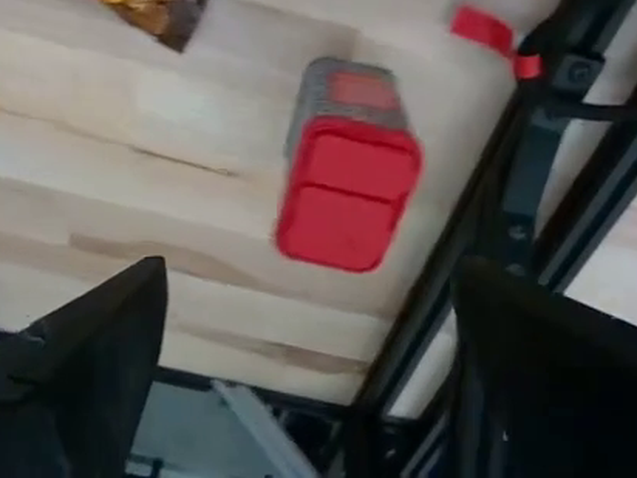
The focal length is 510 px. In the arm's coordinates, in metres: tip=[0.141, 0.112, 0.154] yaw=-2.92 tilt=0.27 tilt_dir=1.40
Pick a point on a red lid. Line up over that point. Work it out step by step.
Red lid: pixel (357, 161)
Spot straight below the gripper: (330, 100)
Gap right in the picture ≈ 0.012 m
Gap up in the picture ≈ -0.017 m
Picture right, in the arm's axes = (cos(yaw), sin(yaw)) = (cos(-2.92), sin(-2.92)) = (-0.976, -0.220)
Picture up, in the arm's axes = (-sin(yaw), cos(yaw)) = (0.220, -0.976)
Move = gap right · picture right + gap up · picture up = 0.012 · (-0.976, -0.220) + (-0.017) · (0.220, -0.976) = (-0.015, 0.014) m
Goal = tip + move = (0.141, 0.112) + (-0.015, 0.014) = (0.126, 0.126) m
Distance to move = √((-0.015)² + 0.014²) = 0.021 m
Already lined up (within 0.02 m)? 0.021 ≥ 0.02, so no
